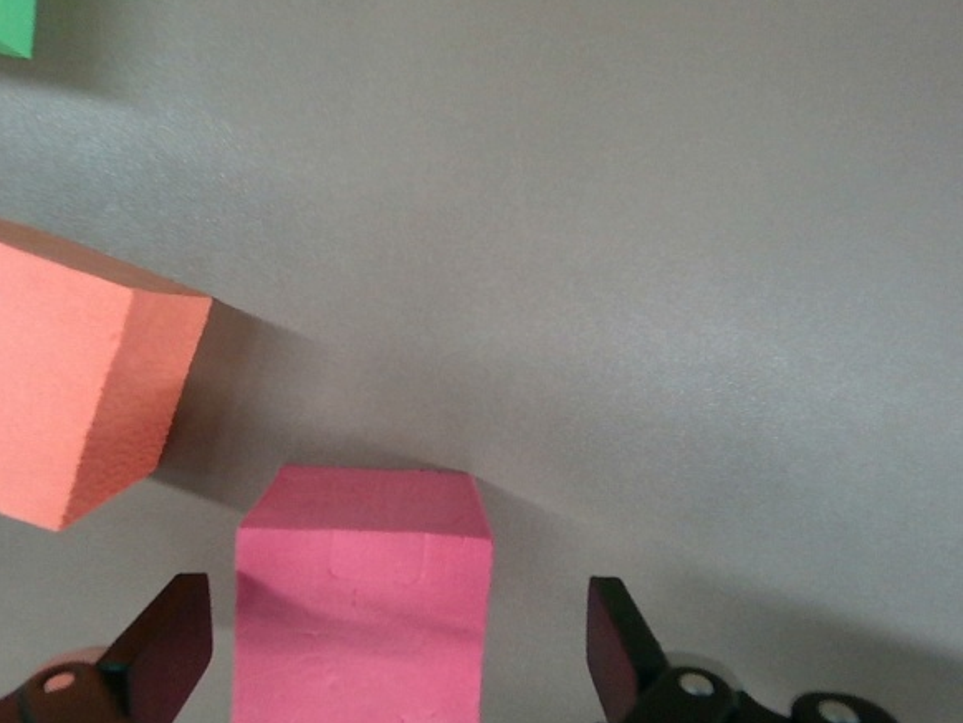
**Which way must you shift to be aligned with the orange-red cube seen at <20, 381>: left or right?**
left

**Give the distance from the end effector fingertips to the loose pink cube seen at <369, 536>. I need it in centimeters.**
2.7

